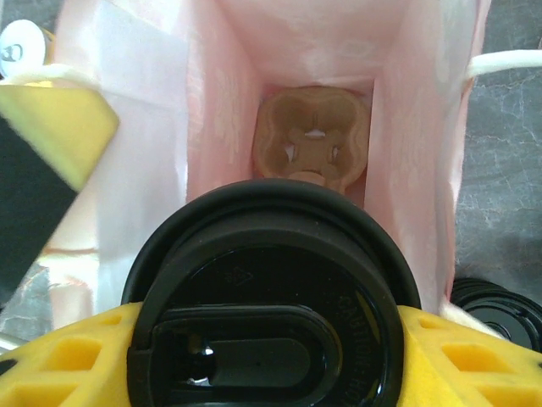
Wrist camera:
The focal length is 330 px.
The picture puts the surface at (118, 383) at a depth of 7.0 cm.
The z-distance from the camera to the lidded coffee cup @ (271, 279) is 7.8 cm.
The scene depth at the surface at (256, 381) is 8.0 cm.
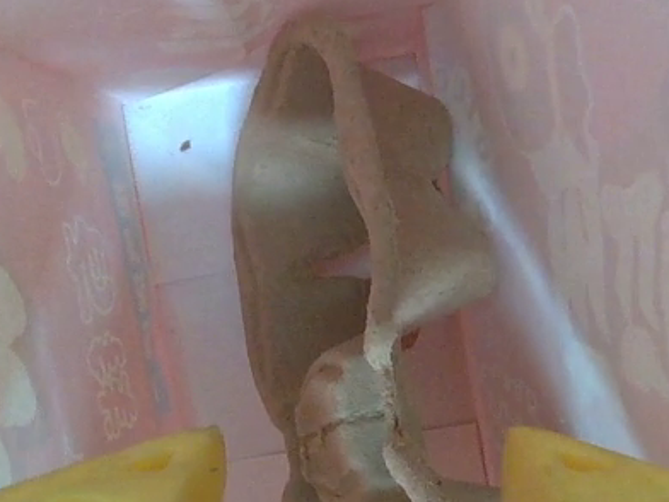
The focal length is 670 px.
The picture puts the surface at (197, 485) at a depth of 8.0 cm.
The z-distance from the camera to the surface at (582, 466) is 8.0 cm.
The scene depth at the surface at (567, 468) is 7.8 cm.
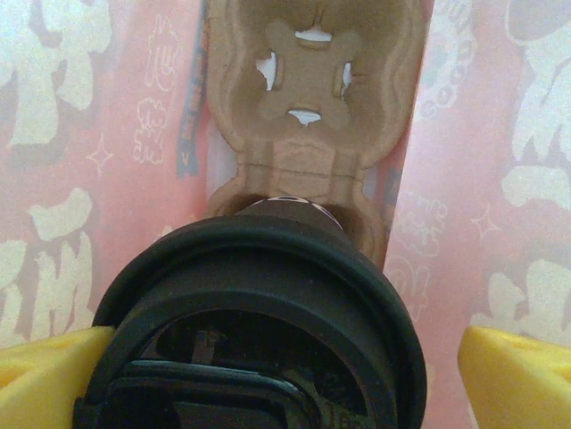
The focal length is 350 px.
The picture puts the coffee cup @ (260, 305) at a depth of 7.2 cm.
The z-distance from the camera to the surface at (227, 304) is 7.2 cm.
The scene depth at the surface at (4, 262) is 21.6 cm.
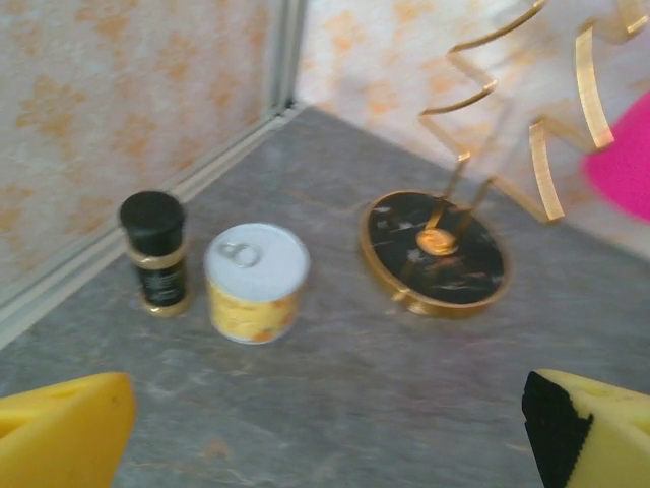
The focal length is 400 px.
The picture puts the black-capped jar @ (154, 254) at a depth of 26.5 cm.
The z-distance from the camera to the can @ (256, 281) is 28.8 cm.
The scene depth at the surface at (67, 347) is 29.3 cm.
